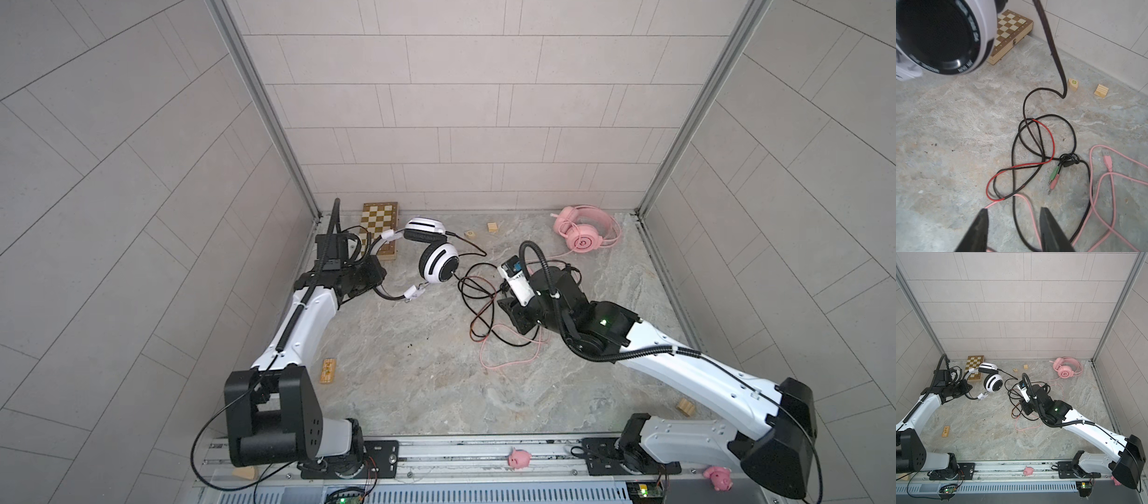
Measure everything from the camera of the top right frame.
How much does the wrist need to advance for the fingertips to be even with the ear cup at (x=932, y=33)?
76mm

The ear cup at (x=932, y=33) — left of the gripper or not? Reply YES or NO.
YES

